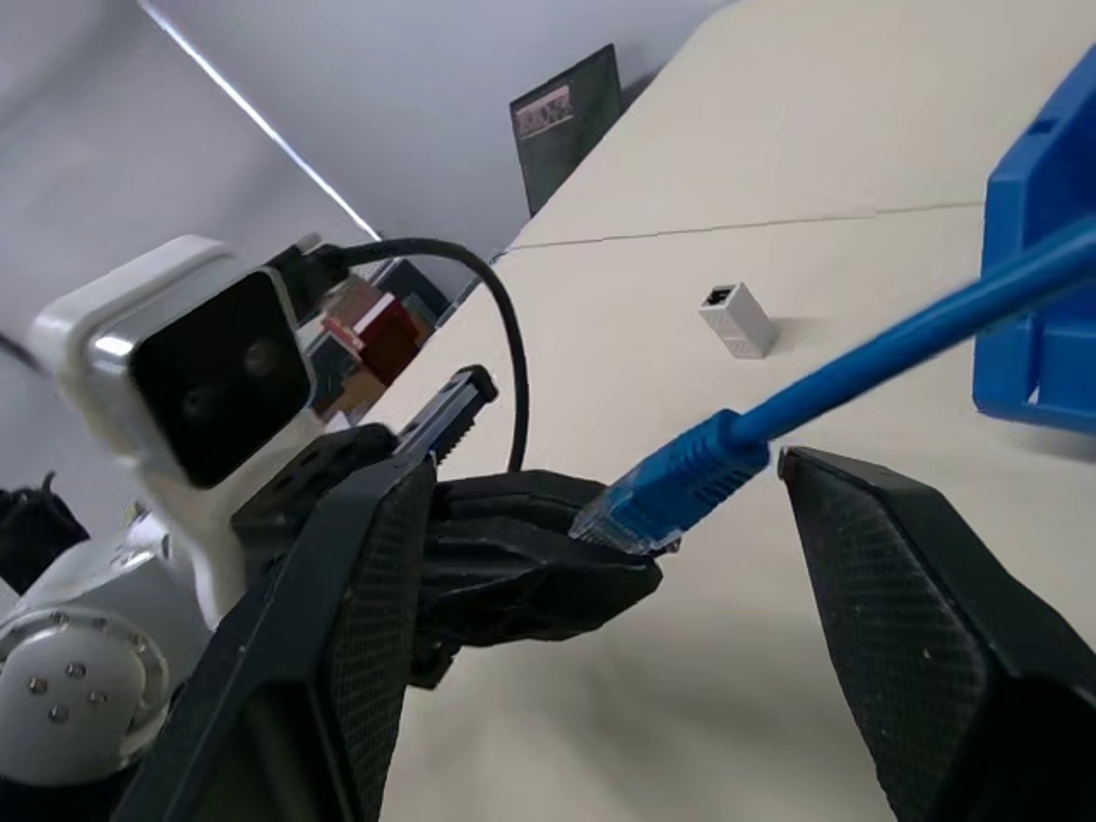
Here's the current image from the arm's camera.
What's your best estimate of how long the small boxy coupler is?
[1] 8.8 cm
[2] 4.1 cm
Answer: 2
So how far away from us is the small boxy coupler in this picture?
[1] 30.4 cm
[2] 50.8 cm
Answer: 1
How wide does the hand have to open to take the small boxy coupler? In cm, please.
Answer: 2.3 cm
